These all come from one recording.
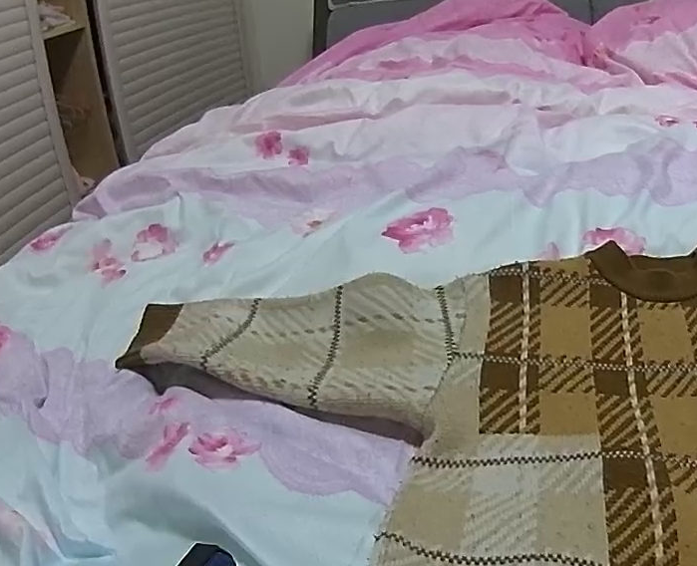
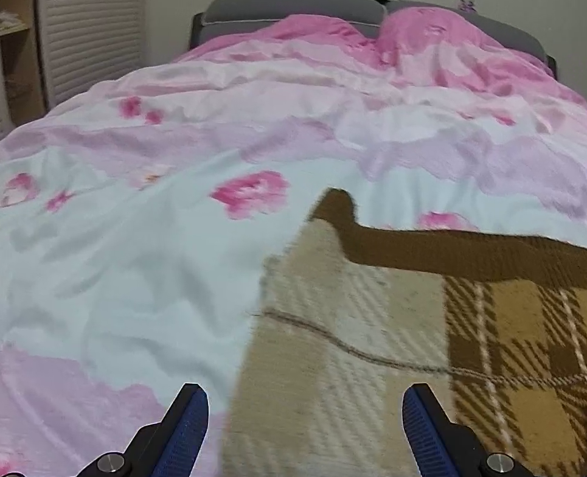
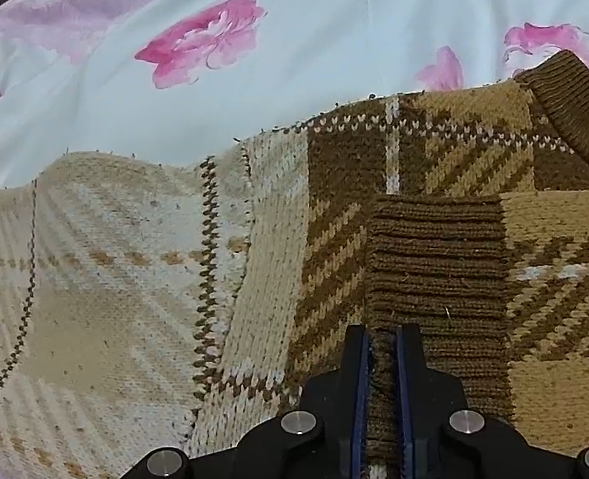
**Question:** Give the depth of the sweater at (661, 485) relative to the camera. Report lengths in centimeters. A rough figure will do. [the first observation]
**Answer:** It's roughly 31 cm from the lens.

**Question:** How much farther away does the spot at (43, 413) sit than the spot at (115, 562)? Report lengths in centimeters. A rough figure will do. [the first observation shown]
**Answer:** I'd say 18 cm.

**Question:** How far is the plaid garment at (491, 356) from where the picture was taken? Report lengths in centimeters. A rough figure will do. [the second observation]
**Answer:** I'd say 20 cm.

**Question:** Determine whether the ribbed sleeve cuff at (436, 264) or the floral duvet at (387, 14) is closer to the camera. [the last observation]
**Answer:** The ribbed sleeve cuff is the nearer one.

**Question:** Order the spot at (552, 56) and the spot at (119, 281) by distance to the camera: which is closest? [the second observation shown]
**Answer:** The spot at (119, 281) sits closer.

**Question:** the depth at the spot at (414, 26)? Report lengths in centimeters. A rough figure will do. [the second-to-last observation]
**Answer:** I'd estimate 106 cm.

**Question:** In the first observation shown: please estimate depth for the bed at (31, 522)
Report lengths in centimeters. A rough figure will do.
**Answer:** Maybe 38 cm.

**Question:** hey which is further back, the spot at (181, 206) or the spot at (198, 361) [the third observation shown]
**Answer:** The spot at (181, 206), by depth.

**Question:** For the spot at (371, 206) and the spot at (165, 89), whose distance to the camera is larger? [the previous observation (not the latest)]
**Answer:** The spot at (165, 89) is further.

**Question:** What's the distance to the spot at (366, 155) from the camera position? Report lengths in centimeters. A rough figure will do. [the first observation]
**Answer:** The spot at (366, 155) sits about 82 cm away.

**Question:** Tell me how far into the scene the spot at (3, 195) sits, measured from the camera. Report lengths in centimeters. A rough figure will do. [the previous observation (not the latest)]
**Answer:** Estimated at 41 cm.

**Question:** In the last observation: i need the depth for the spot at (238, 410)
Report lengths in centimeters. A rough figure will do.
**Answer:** Looks like 12 cm.

